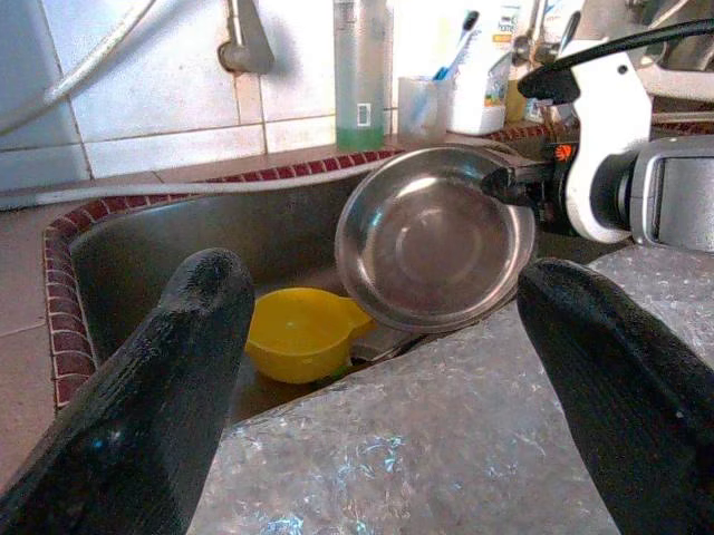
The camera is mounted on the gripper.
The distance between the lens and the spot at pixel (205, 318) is 0.073 m.
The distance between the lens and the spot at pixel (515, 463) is 0.136 m.
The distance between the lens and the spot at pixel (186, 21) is 0.444 m.
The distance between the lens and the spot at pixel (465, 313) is 0.365 m.
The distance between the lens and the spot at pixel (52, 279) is 0.277 m.
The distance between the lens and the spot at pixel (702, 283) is 0.217 m.
